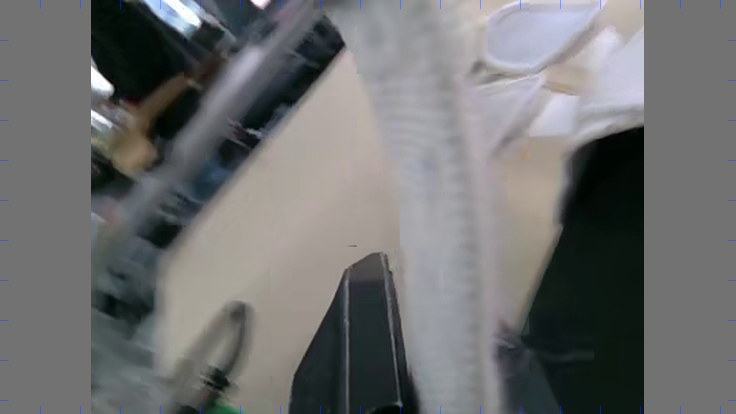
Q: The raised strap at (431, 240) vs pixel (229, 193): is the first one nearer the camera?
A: yes
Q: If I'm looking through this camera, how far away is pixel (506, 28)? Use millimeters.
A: 392
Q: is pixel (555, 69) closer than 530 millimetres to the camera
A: yes
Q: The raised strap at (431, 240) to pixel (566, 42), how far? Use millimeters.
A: 308
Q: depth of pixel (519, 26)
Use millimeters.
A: 380
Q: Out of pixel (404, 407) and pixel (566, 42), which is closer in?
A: pixel (404, 407)
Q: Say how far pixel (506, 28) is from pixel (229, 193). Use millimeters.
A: 442
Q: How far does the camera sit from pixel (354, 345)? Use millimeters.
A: 69
